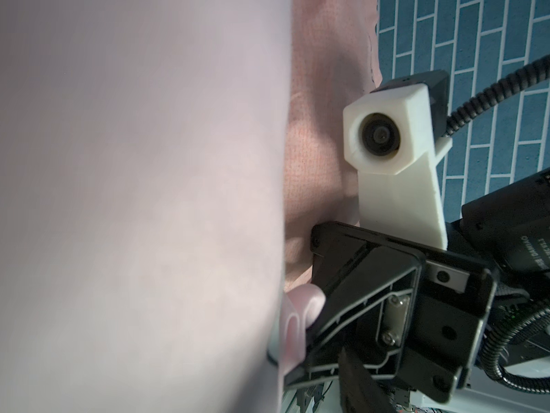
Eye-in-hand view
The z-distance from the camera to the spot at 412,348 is 11.1 centimeters.
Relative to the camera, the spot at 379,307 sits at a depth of 10.5 centimeters.
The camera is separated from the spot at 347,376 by 7.6 centimeters.
